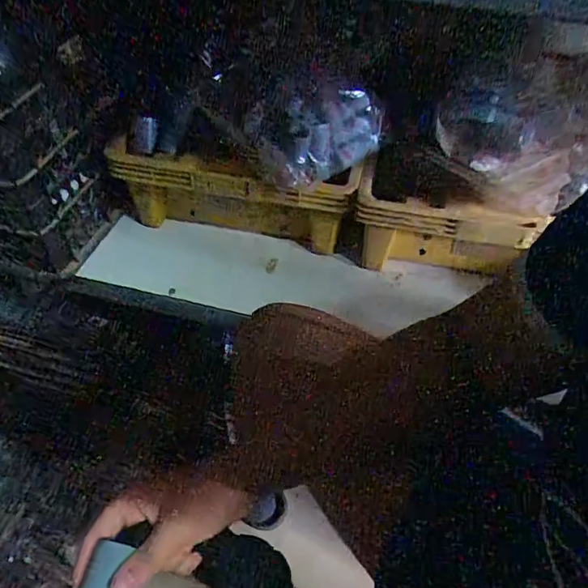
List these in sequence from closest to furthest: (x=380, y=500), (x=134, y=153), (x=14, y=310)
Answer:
(x=380, y=500)
(x=134, y=153)
(x=14, y=310)

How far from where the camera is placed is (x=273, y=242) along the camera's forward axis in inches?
29.64

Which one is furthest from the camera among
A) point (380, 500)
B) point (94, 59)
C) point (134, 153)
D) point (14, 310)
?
point (14, 310)

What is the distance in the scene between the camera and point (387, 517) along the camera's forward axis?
48.0 centimetres

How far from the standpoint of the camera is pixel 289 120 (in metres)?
0.576

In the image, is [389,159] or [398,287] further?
[398,287]

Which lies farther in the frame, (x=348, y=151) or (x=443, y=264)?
(x=443, y=264)

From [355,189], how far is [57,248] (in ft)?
1.337

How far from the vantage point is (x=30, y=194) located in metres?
0.626

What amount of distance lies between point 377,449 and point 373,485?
0.036m

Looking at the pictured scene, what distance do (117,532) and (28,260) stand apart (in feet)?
1.431

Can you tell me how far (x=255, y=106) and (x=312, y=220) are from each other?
16.9 centimetres

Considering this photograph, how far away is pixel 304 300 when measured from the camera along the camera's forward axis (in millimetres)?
757

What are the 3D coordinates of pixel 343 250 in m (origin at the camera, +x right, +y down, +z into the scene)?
(0.071, -0.063, 0.730)

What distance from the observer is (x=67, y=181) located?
0.678 m

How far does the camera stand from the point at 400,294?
70.5 cm

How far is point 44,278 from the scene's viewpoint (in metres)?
0.714

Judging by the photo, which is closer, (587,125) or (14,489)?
(587,125)

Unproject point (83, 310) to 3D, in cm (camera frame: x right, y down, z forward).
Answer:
(-31.2, 2.5, 74.4)

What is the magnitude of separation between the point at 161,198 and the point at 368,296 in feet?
1.088

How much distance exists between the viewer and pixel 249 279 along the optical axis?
2.485 feet

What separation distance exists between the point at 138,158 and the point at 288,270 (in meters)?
0.258

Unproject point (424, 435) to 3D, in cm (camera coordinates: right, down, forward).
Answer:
(12.1, 13.1, 46.6)
